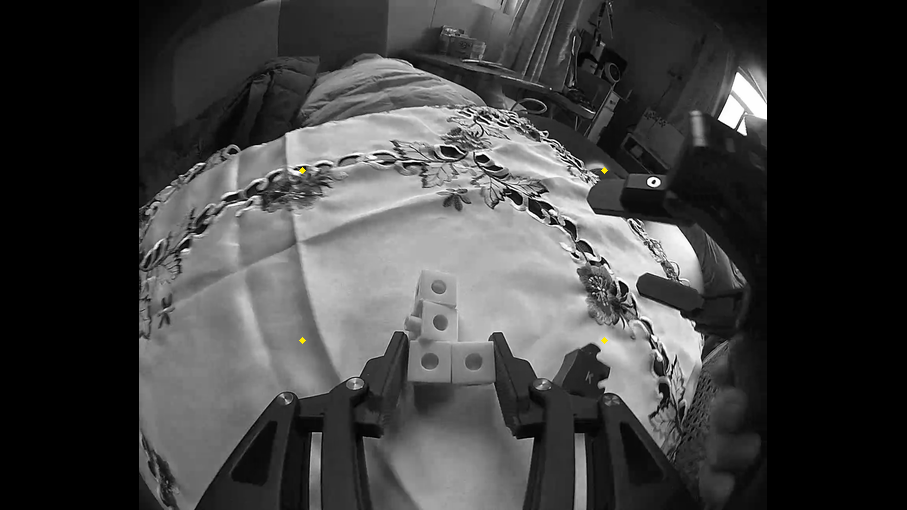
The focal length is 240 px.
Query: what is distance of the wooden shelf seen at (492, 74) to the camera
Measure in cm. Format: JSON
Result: {"answer_cm": 61.0}
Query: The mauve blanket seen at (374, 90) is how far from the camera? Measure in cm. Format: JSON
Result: {"answer_cm": 35.2}
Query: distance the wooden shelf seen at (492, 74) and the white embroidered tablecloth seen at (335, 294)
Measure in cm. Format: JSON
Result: {"answer_cm": 87.2}
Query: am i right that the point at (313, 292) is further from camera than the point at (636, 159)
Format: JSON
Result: {"answer": false}
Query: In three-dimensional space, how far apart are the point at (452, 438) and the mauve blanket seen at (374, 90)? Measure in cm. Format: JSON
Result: {"answer_cm": 52.5}
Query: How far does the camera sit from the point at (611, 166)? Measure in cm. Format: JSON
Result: {"answer_cm": 40.7}
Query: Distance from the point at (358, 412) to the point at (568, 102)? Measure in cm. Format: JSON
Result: {"answer_cm": 173.4}
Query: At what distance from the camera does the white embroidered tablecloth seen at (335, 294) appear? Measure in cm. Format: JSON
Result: {"answer_cm": 13.4}
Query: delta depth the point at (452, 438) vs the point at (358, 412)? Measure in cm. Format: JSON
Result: {"answer_cm": 3.7}
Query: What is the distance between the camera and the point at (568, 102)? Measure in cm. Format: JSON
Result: {"answer_cm": 110.5}
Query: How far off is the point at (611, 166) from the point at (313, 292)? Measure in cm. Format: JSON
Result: {"answer_cm": 57.9}
